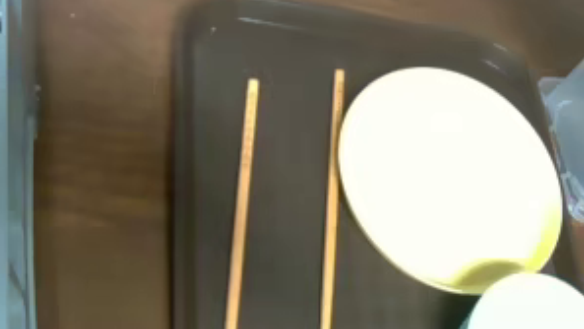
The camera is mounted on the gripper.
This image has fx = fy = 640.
The camera is separated from point x=38, y=103 by 17 in.
The z-distance from the camera to point x=201, y=278 is 16 in.
Seen from the camera, point x=244, y=105 lies at a depth of 18 in.
Measured from the camera, point x=2, y=14 is 13 in away.
Between point x=34, y=284 and point x=490, y=50, the one closer to the camera is point x=34, y=284.
Measured point to point, point x=490, y=50 and point x=34, y=284 are 15 in apart.
Measured in 3D, the distance from point x=38, y=103 to point x=244, y=105 is 5 in.
